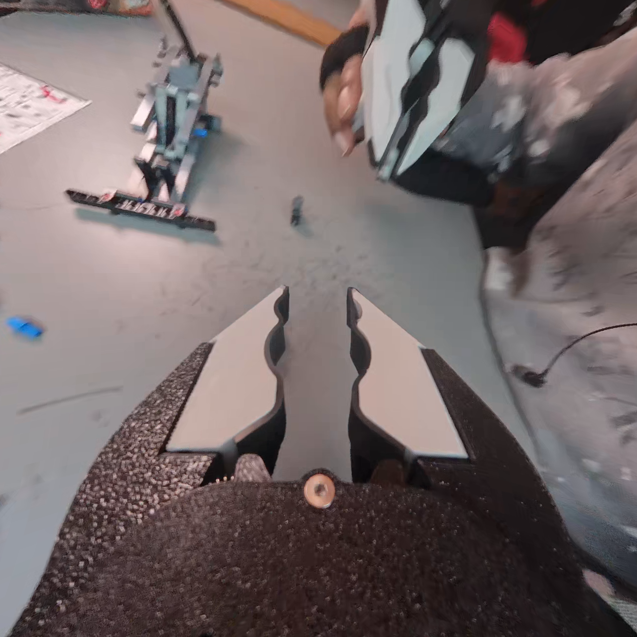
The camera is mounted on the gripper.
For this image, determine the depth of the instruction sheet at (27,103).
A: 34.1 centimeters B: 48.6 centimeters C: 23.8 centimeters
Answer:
C
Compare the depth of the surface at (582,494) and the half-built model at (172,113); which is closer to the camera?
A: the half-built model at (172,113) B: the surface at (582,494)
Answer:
B
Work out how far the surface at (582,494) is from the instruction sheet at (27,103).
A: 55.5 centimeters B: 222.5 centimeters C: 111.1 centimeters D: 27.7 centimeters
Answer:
A
